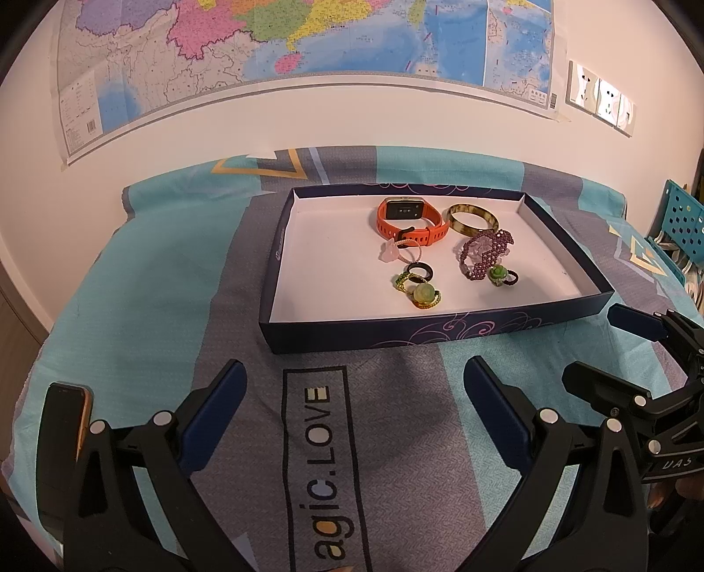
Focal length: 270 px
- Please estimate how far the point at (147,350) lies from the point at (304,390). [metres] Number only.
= 0.132
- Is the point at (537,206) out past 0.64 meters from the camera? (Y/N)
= N
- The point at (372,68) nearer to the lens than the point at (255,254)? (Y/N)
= N
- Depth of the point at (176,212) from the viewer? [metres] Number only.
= 0.322
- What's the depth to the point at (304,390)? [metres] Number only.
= 0.149
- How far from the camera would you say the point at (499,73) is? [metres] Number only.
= 0.266
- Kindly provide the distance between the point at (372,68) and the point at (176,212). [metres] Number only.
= 0.339
